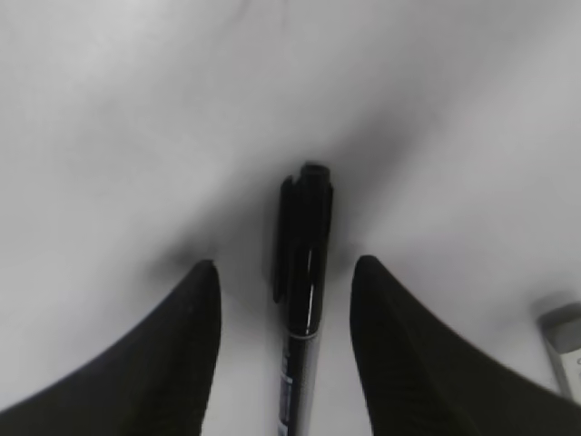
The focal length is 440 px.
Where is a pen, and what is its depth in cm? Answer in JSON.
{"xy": [305, 197], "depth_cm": 11.1}
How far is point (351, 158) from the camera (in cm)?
11.6
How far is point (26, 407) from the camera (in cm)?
6.2
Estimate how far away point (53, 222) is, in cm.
12.0
